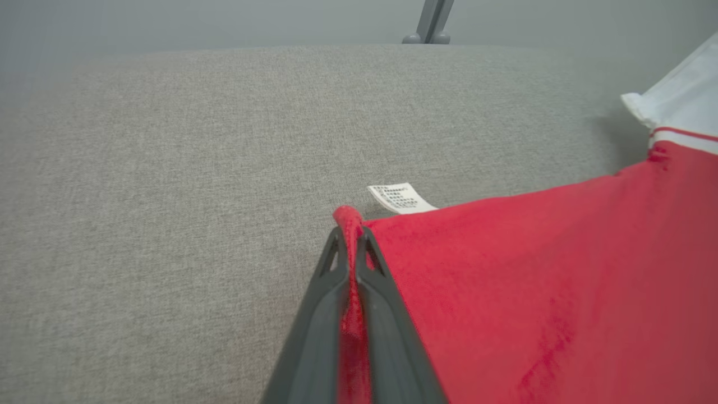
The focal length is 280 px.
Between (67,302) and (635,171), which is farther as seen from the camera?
(635,171)

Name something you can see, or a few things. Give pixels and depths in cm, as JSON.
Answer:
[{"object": "white care label", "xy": [400, 197], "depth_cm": 15.7}]

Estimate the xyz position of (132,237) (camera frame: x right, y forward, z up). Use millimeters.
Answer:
(-117, 140, -22)

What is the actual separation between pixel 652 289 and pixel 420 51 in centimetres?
26.6

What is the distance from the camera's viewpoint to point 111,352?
11.2cm

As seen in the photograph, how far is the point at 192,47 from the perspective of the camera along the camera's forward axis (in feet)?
1.510

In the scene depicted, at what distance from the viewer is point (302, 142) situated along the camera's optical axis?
18.6cm

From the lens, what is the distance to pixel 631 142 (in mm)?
234

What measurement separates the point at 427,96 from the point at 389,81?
3.6cm

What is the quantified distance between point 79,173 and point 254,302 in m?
0.138

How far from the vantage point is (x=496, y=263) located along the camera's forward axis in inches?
5.86

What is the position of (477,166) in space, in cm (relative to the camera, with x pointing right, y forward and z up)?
(8.3, 19.0, 1.9)

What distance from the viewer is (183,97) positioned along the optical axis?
8.14 inches

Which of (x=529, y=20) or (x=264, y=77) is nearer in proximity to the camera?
(x=264, y=77)

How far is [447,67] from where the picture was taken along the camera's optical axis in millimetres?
268

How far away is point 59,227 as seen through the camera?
0.460 ft

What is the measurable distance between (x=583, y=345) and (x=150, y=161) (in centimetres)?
25.7
